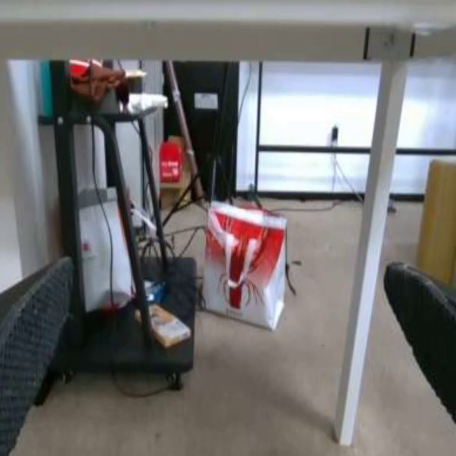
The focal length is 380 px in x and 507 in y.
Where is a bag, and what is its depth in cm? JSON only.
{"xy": [244, 265], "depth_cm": 134.5}
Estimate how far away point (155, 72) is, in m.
2.624
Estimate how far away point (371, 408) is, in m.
1.044
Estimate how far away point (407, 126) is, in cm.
285.8
